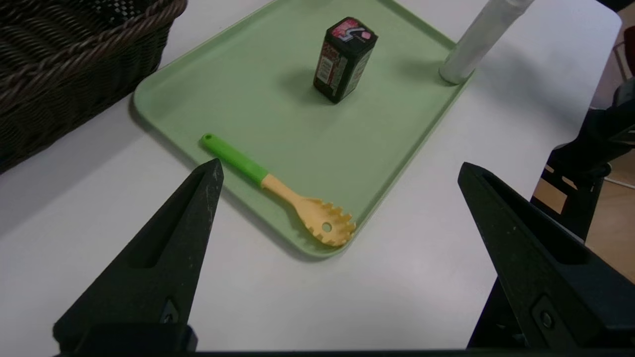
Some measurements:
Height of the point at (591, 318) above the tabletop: 236 millimetres
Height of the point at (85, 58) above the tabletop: 94 millimetres
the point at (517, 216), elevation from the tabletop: 219 millimetres
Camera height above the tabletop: 294 millimetres
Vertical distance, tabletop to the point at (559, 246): 225 millimetres
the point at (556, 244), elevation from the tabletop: 225 millimetres
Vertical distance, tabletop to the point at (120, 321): 220 millimetres
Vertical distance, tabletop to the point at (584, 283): 233 millimetres
